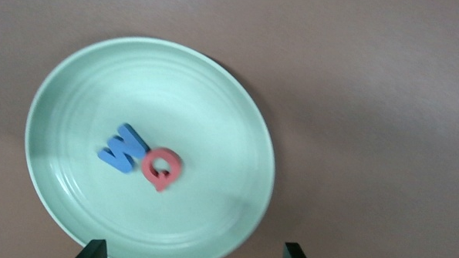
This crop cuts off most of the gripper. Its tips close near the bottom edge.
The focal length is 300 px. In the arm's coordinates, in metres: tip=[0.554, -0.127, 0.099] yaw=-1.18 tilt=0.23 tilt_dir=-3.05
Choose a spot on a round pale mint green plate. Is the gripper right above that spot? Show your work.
Round pale mint green plate: at (82, 87)
Spot straight below the gripper: (210, 180)
Error right in the image ≈ -0.101 m
Error up in the image ≈ 0.084 m
Image right, in the arm's axes = (cos(yaw), sin(yaw)) = (cos(-1.18), sin(-1.18)) = (0.381, -0.925)
Image up, in the arm's axes = (-sin(yaw), cos(yaw)) = (0.925, 0.381)
Move = error right × image right + error up × image up = -0.101 × (0.381, -0.925) + 0.084 × (0.925, 0.381) = (0.039, 0.125) m
Target = tip + move = (0.554, -0.127) + (0.039, 0.125) = (0.593, -0.002) m
Distance to move = √(0.039² + 0.125²) = 0.131 m
Lined up (within 0.02 m)? 0.131 ≥ 0.02, so no
